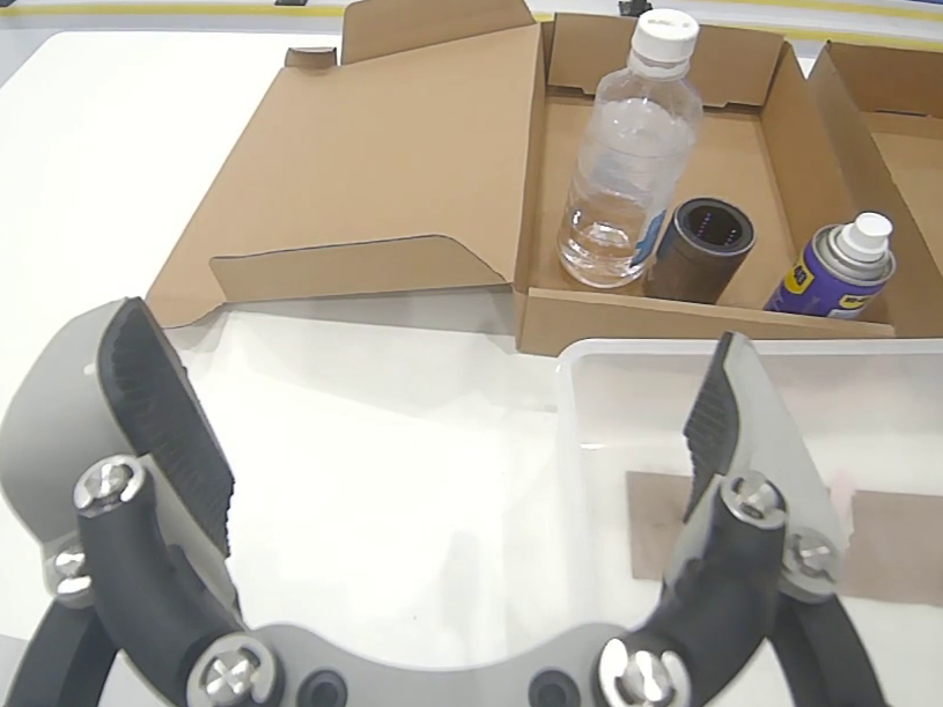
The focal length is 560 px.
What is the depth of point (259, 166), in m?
0.477
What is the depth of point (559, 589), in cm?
28.7
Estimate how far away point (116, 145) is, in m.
0.518
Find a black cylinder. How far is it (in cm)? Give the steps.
Location: (707, 244)
Endpoints: (663, 238), (737, 271)
Size in pixels = √((737 - 663)² + (271 - 238)²) = 81 px
Real size ≈ 4.8 cm
Distance from the camera = focal length · real size / size in pixels = 560 · 4.8 / 81 = 33.2 cm
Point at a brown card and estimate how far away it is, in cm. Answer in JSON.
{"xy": [923, 551], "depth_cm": 29.0}
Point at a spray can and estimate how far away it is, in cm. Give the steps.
Location: (837, 273)
Endpoints: (811, 315), (880, 214)
Size in pixels = √((880 - 811)² + (315 - 214)²) = 122 px
Real size ≈ 6.3 cm
Distance from the camera = focal length · real size / size in pixels = 560 · 6.3 / 122 = 28.9 cm
